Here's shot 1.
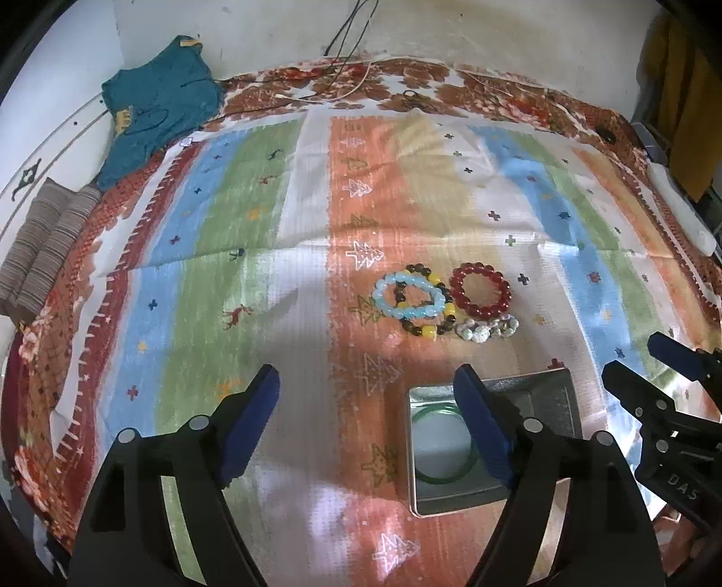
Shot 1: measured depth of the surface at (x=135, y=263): 31.1 cm
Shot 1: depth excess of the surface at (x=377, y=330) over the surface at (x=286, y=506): 10.3 cm
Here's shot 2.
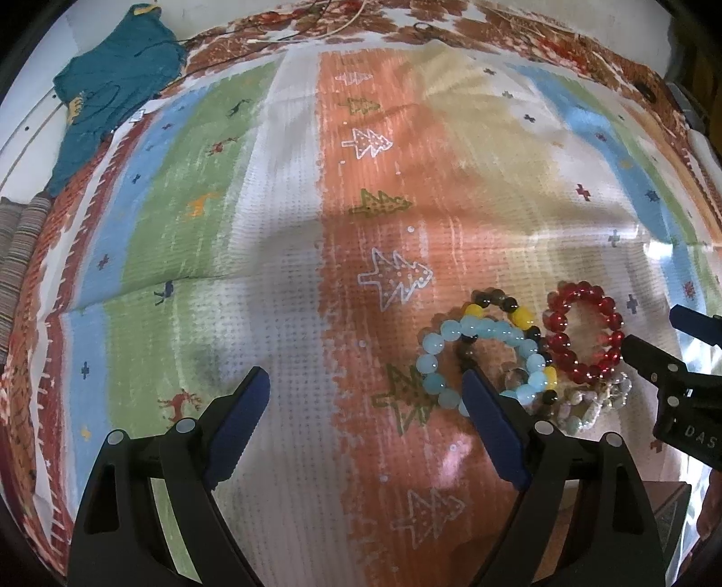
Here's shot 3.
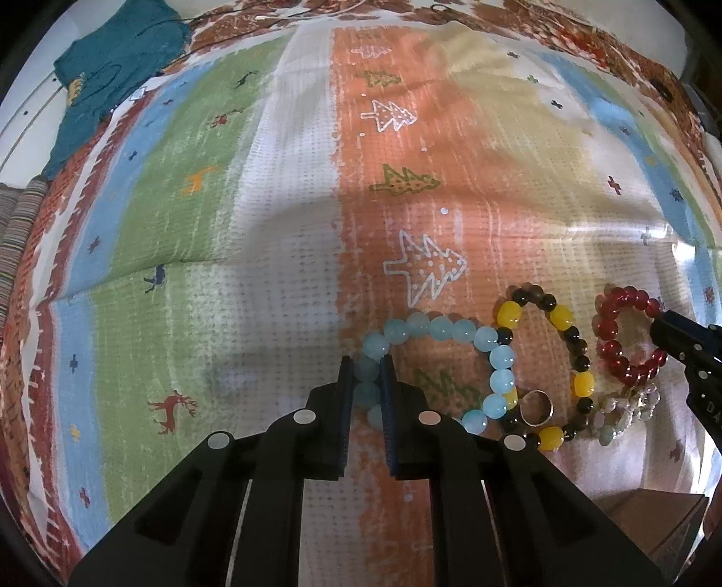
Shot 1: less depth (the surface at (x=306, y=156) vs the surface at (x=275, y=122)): the surface at (x=306, y=156)
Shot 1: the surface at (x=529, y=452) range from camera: 6.0 cm
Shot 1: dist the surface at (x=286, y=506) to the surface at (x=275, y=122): 66.8 cm
